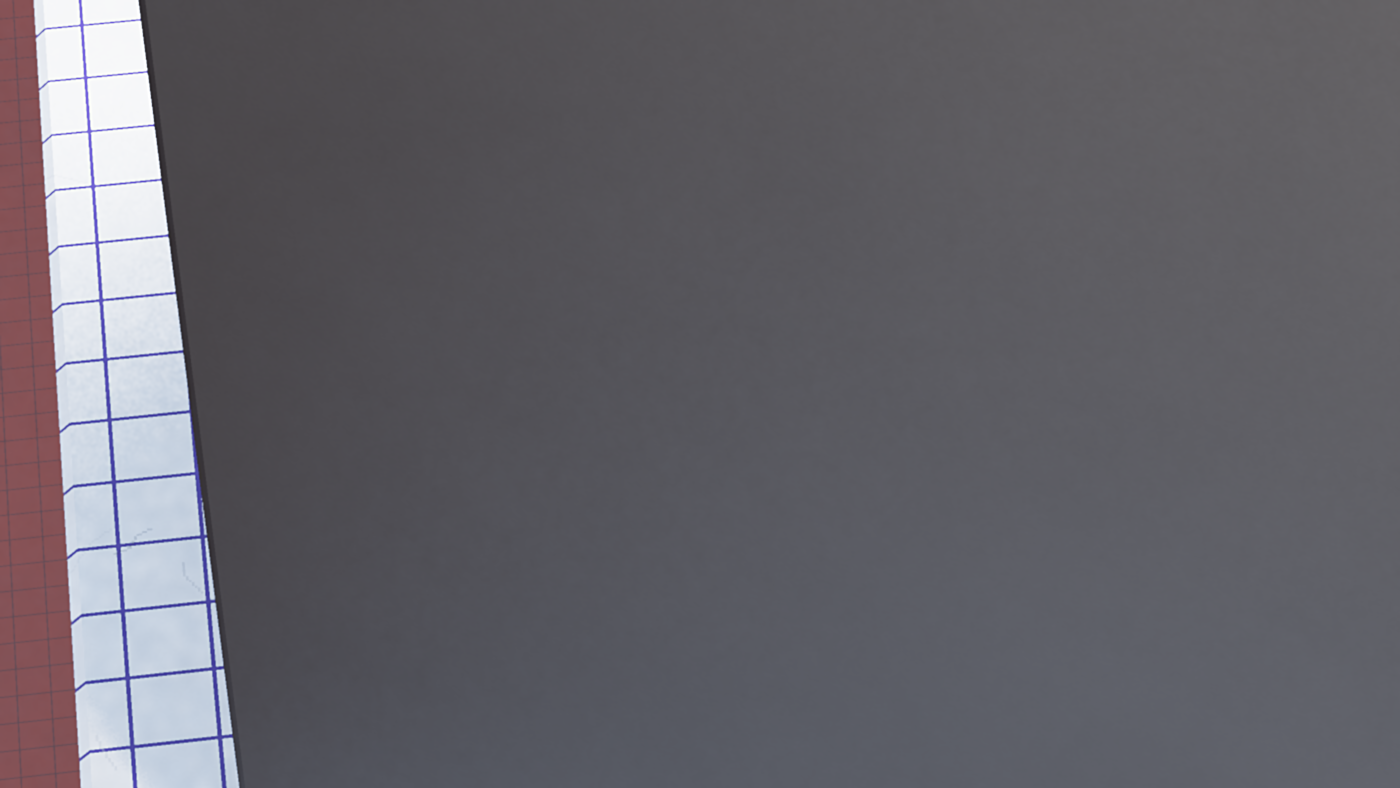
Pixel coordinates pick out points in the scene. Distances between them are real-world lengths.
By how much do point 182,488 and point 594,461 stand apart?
0.203 m

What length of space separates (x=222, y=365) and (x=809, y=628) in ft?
0.302

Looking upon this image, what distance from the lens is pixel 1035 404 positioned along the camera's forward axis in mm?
565

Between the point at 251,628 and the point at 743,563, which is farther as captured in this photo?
the point at 251,628

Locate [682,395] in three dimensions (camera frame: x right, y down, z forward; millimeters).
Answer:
(-2, 0, 585)

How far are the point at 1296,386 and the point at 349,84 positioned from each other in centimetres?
12.9

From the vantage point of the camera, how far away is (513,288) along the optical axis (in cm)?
57.9

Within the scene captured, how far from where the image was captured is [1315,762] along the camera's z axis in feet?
1.976

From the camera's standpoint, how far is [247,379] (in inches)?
24.08

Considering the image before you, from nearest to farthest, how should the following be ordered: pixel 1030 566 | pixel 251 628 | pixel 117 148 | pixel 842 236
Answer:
pixel 842 236
pixel 1030 566
pixel 251 628
pixel 117 148

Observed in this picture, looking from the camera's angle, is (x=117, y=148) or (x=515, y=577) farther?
(x=117, y=148)

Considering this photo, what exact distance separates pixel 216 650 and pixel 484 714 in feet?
0.396

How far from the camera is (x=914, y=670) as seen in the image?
2.016ft

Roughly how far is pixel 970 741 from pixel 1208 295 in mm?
107

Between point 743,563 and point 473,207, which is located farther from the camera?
point 743,563

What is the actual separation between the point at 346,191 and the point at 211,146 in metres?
0.019

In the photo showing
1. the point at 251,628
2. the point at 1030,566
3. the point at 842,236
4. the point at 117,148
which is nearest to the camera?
the point at 842,236

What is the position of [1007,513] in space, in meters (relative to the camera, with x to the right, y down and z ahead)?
(0.042, 0.016, 0.583)

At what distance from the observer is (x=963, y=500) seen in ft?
1.915

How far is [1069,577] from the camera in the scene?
0.589 metres

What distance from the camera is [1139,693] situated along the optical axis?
1.978 ft

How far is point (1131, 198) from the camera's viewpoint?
0.532 meters

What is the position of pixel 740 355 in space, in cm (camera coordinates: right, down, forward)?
(0.5, -0.5, 57.6)
